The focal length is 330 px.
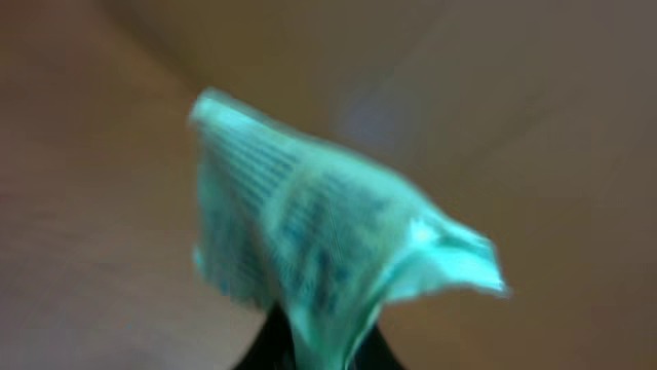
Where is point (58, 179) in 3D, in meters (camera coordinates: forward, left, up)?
(0.345, 0.280, 0.004)

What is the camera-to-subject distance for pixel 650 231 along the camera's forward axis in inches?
14.19

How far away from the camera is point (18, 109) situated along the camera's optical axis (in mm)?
358

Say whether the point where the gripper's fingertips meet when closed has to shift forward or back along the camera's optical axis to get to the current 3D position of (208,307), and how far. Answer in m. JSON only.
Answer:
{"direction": "forward", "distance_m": 0.270}

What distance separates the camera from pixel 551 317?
484mm

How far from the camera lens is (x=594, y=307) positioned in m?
0.444

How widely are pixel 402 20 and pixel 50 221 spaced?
1.340 feet

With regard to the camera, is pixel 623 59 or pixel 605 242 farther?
pixel 605 242

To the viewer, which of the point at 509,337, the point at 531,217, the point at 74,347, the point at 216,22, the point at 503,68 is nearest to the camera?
the point at 74,347

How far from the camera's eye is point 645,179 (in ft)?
1.099

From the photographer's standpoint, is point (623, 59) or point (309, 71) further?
point (309, 71)

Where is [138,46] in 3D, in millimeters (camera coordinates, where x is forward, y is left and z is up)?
(496, 281, 205)

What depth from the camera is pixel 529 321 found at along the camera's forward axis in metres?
0.504

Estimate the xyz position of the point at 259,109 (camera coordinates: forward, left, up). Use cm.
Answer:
(48.8, 9.7, 10.8)

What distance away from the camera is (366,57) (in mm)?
385

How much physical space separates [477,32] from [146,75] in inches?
17.17

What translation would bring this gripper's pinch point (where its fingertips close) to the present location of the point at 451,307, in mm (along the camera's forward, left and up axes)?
(461, -211, -173)

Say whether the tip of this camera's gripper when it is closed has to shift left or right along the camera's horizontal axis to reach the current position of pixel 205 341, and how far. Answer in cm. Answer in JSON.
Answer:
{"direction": "left", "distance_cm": 12.5}

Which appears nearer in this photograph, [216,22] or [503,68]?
[503,68]

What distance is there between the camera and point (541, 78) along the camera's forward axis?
12.79 inches

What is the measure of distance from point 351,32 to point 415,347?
450 millimetres

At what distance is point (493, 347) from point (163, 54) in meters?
0.723

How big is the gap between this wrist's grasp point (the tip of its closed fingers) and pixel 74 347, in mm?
309

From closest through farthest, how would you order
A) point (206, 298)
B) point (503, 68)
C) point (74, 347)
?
point (74, 347) → point (503, 68) → point (206, 298)

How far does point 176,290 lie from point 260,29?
0.327 meters

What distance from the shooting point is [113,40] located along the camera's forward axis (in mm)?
476

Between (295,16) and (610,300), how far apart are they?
1.761 feet
